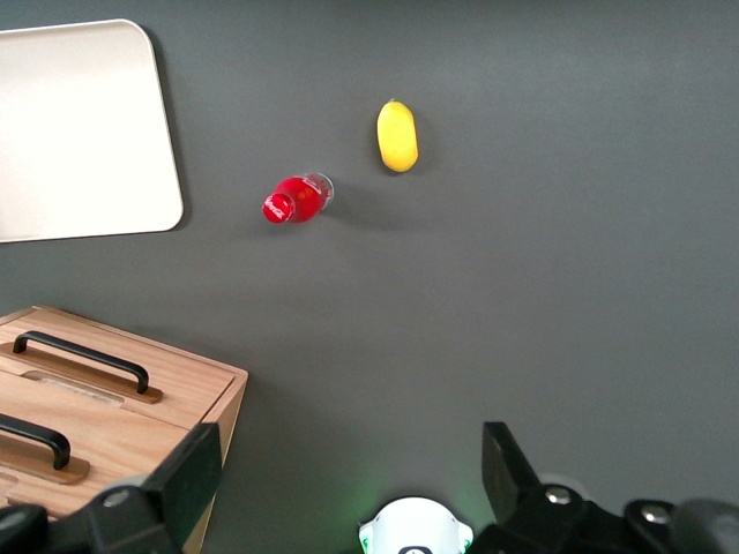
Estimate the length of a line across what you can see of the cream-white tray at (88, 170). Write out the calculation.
Actual span ≈ 26.9 cm
Opposite edges: (77, 25), (92, 234)
Apparent span = √((92 − 77)² + (234 − 25)²) = 210 px
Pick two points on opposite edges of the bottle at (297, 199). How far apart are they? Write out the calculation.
Actual span ≈ 5.4 cm
Opposite edges: (294, 175), (300, 221)
Apparent span = √((300 − 294)² + (221 − 175)²) = 46 px
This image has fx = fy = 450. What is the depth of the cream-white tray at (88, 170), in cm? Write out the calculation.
Distance from the camera = focal length × actual span / apparent span = 450 × 26.9 / 210 = 57.6 cm
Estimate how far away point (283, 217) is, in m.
0.447
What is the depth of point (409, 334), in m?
0.646
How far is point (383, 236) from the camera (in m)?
0.610
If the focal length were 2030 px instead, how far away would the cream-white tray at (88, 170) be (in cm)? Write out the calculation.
Distance from the camera = focal length × actual span / apparent span = 2030 × 26.9 / 210 = 260.0 cm
